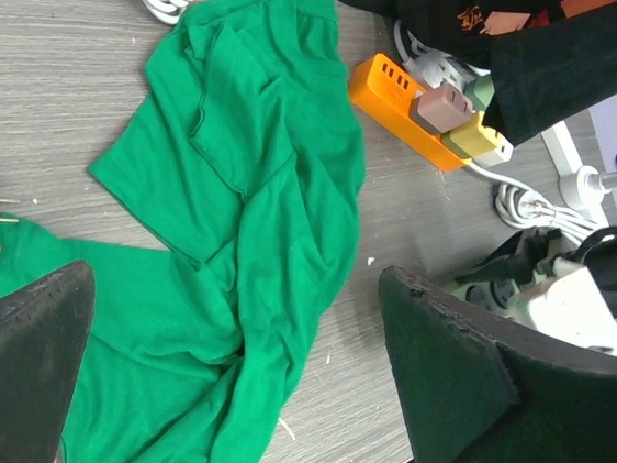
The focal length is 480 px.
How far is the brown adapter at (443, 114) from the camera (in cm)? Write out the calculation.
True span ≈ 4.6 cm
Opposite edges: (432, 89), (450, 130)
Span in the image = √((450 - 432)² + (130 - 89)²) = 45 px
Distance = focal length · true span / span in the image = 480 · 4.6 / 45 = 49.1 cm
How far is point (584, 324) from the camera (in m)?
0.29
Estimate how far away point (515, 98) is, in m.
0.36
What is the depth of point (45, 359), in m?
0.11
